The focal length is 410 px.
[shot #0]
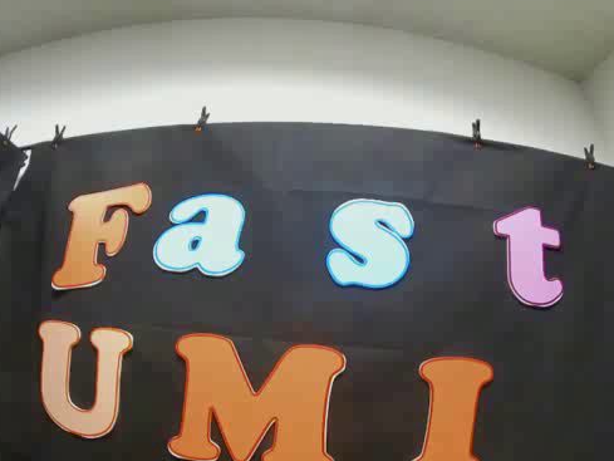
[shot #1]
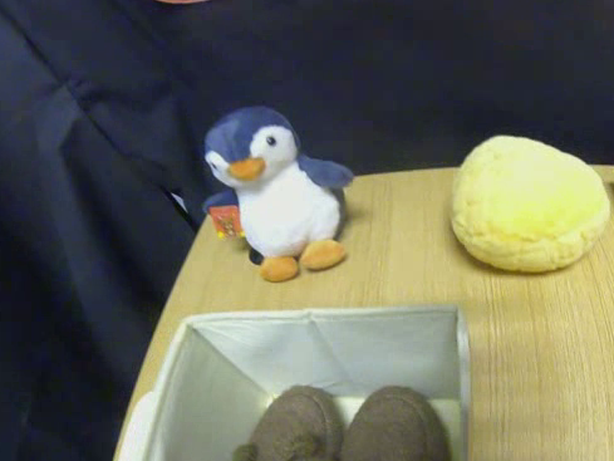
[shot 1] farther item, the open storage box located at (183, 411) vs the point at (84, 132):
point at (84, 132)
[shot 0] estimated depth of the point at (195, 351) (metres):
0.898
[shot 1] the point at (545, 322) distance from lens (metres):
0.353
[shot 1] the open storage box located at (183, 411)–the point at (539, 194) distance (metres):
0.363
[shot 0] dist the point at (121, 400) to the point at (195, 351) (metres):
0.247
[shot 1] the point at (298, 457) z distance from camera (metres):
0.257
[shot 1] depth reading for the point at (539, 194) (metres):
0.339
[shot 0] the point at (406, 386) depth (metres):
0.843
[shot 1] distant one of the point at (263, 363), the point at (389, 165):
point at (389, 165)
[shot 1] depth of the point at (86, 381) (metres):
0.775
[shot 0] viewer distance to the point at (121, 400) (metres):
0.858
